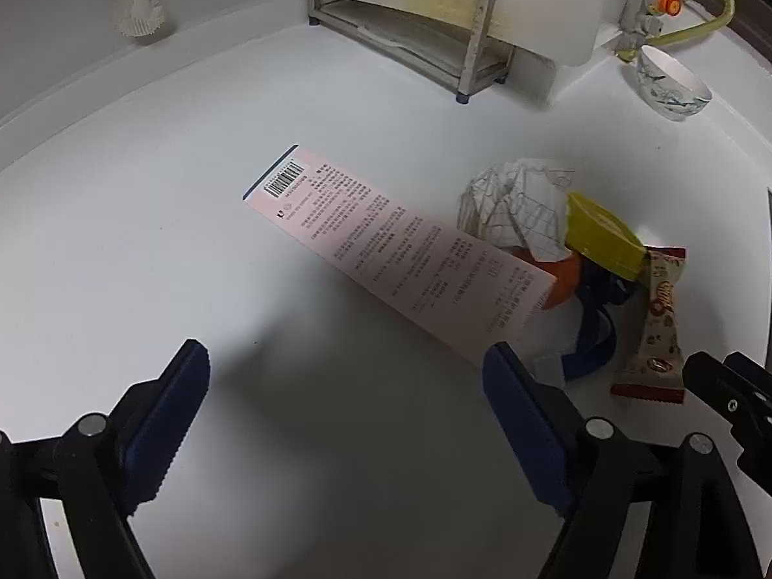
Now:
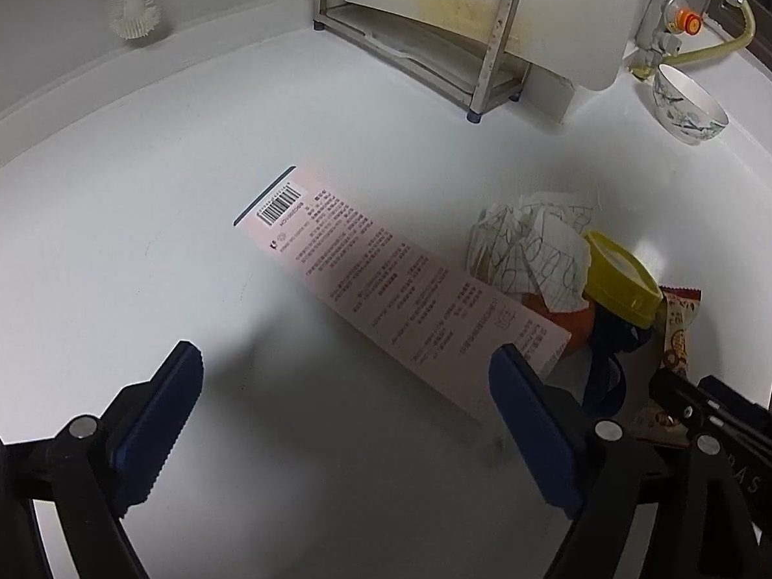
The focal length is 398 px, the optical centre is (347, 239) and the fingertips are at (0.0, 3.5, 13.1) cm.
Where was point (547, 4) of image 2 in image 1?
out of view
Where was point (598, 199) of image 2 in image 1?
[578, 165]
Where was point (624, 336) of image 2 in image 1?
[612, 289]
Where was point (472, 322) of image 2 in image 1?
[465, 272]
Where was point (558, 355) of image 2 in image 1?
[545, 296]
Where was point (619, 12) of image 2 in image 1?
out of view
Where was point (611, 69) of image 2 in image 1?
[587, 45]
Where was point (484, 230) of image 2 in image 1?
[473, 192]
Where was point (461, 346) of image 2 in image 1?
[455, 294]
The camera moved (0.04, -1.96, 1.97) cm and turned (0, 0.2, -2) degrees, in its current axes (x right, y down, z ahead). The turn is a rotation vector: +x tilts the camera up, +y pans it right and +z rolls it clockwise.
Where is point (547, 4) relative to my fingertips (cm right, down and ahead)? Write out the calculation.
In image 1: out of view, so can't triangulate
Depth by eye ≈ 21.2 cm
Right of the camera ≈ 13.7 cm
Down from the camera ≈ -16.1 cm
Offset = (right, down, depth) - fingertips = (13.7, -16.1, 21.2) - (0.0, 3.5, 13.1) = (13.7, -19.6, 8.1) cm
Would the fingertips close on that exact spot? no
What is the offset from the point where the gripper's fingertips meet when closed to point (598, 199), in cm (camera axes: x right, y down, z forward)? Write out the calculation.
In image 1: (578, 165)
Lens distortion: too large to triangulate
Depth by eye ≈ 26.8 cm
Right of the camera ≈ 19.8 cm
Down from the camera ≈ -3.1 cm
Offset = (right, down, depth) - fingertips = (19.8, -3.1, 26.8) - (0.0, 3.5, 13.1) = (19.8, -6.6, 13.7) cm
Would the fingertips close on that exact spot? no
